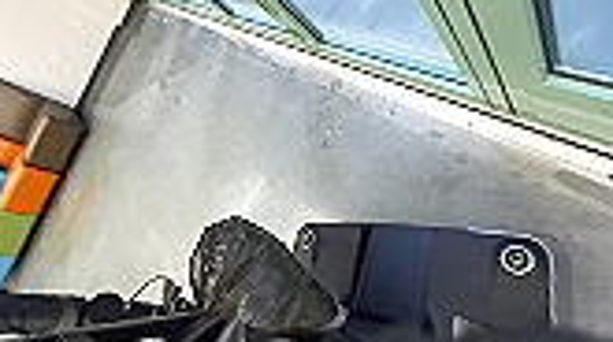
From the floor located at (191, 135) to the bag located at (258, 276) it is 5 ft.
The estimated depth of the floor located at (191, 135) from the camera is 7 ft.
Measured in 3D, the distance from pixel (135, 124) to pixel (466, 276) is 8 ft.
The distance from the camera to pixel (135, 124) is 8 ft.
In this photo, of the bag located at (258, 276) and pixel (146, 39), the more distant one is pixel (146, 39).
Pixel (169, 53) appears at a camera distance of 8 ft.
